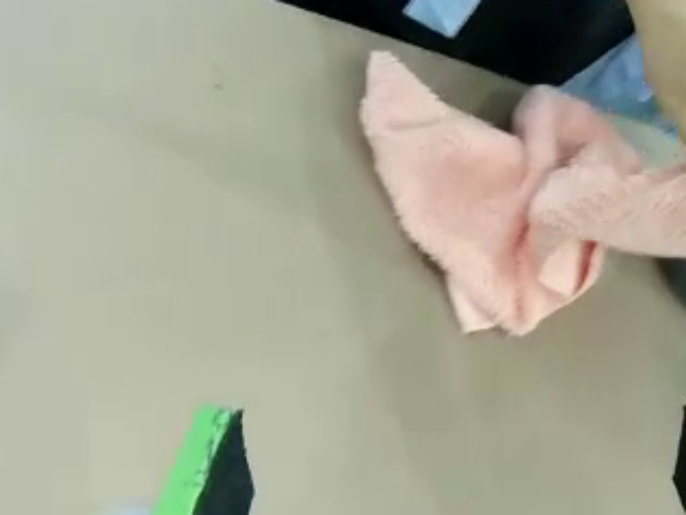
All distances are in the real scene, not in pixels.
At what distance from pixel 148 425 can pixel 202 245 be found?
13.2 cm

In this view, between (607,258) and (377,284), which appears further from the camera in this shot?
(607,258)

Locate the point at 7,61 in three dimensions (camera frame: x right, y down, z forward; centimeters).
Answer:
(-22.6, -12.4, 47.9)

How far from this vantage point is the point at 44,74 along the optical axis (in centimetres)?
49.5

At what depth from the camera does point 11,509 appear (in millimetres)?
385

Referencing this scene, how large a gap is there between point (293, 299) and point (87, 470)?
0.198m

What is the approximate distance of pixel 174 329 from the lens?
0.490 meters

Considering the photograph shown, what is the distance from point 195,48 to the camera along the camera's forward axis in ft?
1.930

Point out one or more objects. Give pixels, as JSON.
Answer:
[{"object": "towel", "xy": [513, 213]}]

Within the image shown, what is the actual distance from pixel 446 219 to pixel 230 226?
21.8 centimetres

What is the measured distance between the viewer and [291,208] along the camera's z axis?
1.933 feet

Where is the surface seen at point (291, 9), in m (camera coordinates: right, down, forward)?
(-0.050, -0.218, 0.674)

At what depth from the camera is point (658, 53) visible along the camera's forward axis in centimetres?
42.8

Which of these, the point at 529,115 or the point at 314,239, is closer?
the point at 314,239

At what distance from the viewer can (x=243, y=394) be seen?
0.501m

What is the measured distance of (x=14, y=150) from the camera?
46.4 cm

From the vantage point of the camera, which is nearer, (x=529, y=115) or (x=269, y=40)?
(x=269, y=40)

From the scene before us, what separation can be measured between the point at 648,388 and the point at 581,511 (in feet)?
0.656
